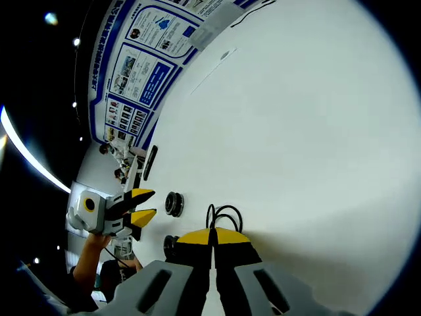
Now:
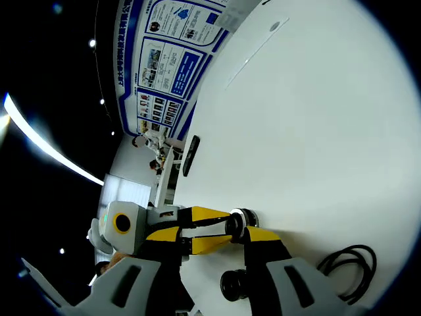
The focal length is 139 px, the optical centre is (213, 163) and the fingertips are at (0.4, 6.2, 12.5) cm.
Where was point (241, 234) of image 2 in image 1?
[170, 209]
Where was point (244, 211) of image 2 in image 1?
[175, 193]
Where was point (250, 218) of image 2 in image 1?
[178, 198]
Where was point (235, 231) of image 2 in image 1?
[168, 207]
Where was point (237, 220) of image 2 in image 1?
[170, 199]
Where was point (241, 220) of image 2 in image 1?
[172, 199]
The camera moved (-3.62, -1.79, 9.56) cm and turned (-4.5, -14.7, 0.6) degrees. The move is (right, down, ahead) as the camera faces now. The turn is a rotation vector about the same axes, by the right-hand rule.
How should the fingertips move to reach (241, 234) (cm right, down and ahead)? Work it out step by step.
Same point in image 1: (170, 209)
Lens distortion: too large to triangulate
Depth by eye ≈ 13.1 cm
Right of the camera ≈ 2.9 cm
Down from the camera ≈ 7.5 cm
Offset = (right, down, depth) - fingertips = (2.9, 7.5, 13.1) - (0.4, 6.2, 12.5) = (2.5, 1.3, 0.6) cm
Would closing now pinch that exact spot? maybe
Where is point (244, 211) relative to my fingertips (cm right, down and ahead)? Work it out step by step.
Same point in image 1: (175, 193)
Lens distortion: too large to triangulate
Depth by eye ≈ 14.3 cm
Right of the camera ≈ 3.4 cm
Down from the camera ≈ 5.3 cm
Offset = (right, down, depth) - fingertips = (3.4, 5.3, 14.3) - (0.4, 6.2, 12.5) = (3.0, -0.9, 1.8) cm
Would closing now pinch that exact spot? no
